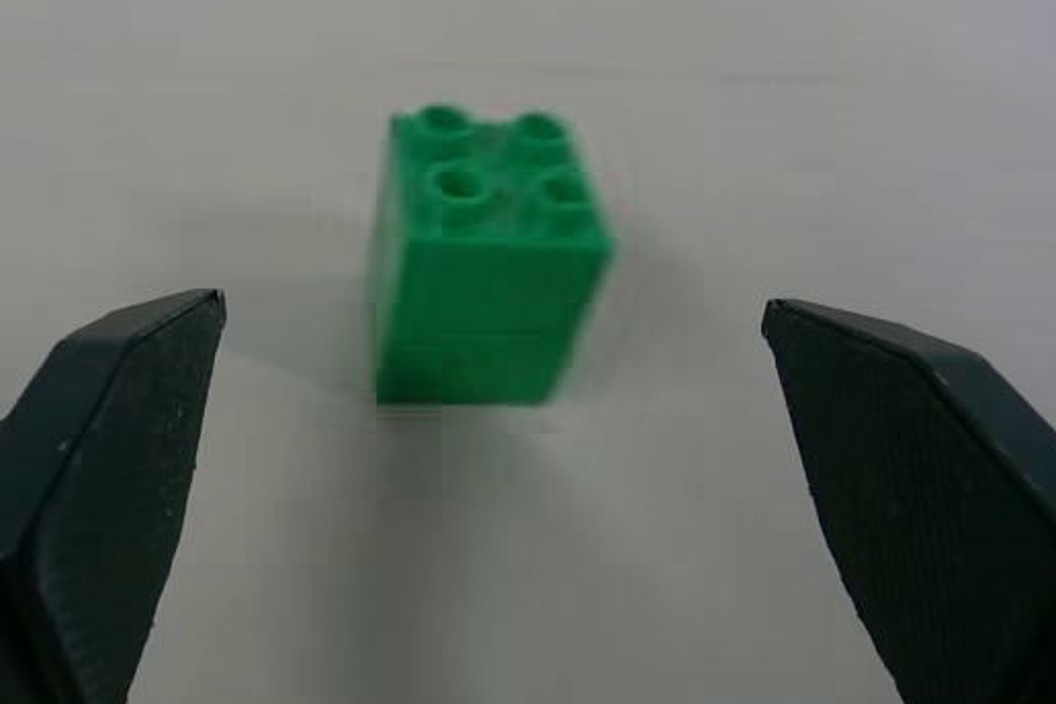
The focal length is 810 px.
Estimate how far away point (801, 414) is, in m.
0.093
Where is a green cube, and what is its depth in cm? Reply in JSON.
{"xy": [490, 258], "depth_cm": 12.0}
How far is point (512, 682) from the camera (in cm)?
10.4
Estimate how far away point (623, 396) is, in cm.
14.1
